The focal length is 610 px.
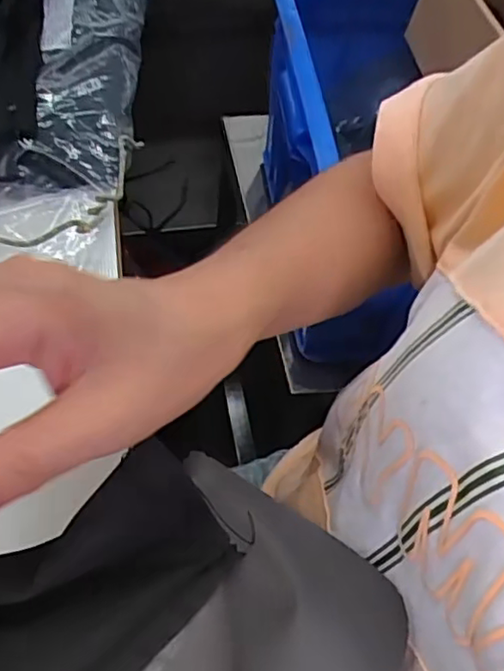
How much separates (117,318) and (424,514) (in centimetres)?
11.7

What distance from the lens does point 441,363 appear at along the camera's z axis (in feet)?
0.660

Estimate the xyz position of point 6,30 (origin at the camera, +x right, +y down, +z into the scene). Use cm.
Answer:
(-15.6, -19.1, 39.8)

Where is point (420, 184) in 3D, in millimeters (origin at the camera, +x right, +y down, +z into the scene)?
(77, -69, 310)

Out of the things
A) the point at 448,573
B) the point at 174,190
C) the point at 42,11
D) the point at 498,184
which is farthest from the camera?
the point at 174,190

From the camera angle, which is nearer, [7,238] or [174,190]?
[7,238]

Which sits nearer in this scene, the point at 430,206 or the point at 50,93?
the point at 430,206

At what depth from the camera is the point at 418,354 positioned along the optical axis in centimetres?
21.2

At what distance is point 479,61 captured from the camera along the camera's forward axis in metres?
0.297

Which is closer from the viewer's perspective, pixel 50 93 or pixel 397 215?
pixel 397 215

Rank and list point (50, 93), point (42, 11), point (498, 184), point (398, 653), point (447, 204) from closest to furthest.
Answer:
1. point (398, 653)
2. point (498, 184)
3. point (447, 204)
4. point (50, 93)
5. point (42, 11)

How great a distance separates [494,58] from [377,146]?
5.5 centimetres

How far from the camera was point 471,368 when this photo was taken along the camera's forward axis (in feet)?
0.628

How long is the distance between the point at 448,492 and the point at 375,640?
6.8 cm

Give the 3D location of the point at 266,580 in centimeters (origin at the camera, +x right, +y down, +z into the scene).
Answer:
(0.6, 9.9, 23.9)

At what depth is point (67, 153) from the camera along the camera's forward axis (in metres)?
0.355

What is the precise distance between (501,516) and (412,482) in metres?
0.036

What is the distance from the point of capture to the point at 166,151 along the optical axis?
1189mm

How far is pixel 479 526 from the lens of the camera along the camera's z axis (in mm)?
179

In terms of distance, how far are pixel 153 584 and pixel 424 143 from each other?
230 mm

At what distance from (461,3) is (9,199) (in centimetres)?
57.1

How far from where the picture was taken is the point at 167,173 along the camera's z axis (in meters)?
1.181

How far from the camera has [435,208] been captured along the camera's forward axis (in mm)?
309
